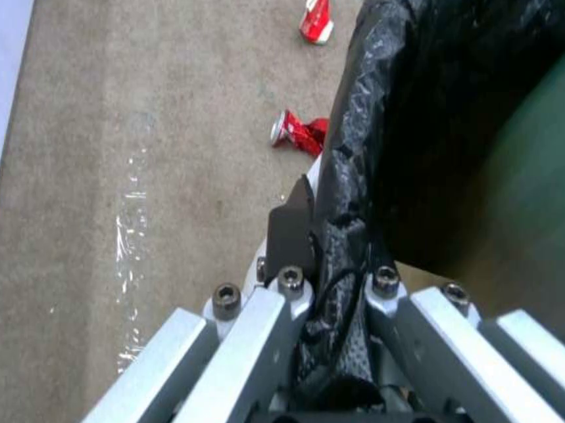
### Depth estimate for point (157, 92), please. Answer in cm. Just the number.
62.9

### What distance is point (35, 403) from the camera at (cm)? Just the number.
41.1

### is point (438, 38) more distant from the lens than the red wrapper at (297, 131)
no

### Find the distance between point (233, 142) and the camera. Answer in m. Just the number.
0.611

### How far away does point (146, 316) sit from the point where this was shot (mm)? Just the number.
470

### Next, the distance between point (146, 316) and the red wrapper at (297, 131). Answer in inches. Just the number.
13.5

